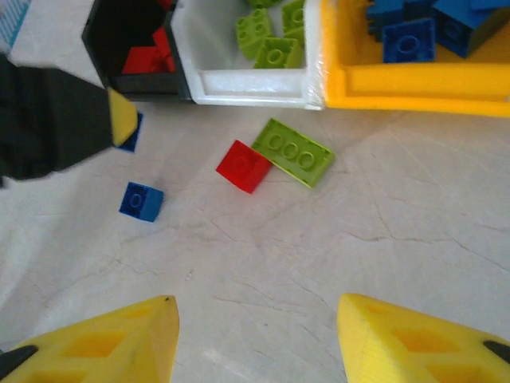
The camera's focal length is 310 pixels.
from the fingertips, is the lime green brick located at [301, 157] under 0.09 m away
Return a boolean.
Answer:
false
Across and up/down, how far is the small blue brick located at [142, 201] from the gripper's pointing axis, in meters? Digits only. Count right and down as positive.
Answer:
-0.105, 0.065
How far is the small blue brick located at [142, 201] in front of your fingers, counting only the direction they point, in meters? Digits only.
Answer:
0.193
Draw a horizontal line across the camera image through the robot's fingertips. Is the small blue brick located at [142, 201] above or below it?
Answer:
above
